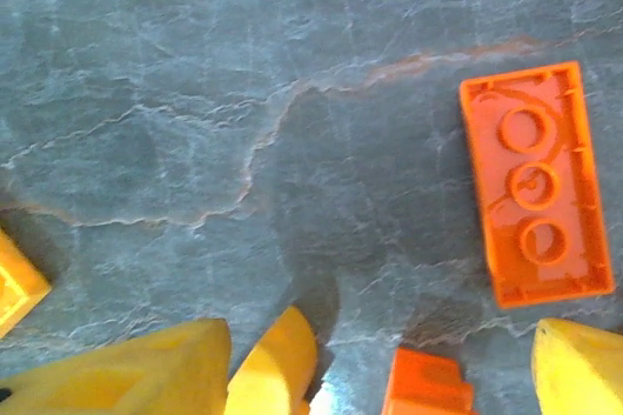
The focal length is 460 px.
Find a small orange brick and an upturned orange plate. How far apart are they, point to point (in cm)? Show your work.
Small orange brick: at (429, 408), depth ~ 11.1 cm
Upturned orange plate: at (535, 186), depth ~ 12.9 cm
Offset in the image plane ~ 6.2 cm
Depth offset = 12.9 - 11.1 = 1.8 cm
Straight-line distance = sqrt(offset in the image plane**2 + depth offset**2) = sqrt(6.2**2 + 1.8**2) = 6.5 cm
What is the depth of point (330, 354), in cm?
14.4
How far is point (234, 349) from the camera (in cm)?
14.7
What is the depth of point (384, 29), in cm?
14.2
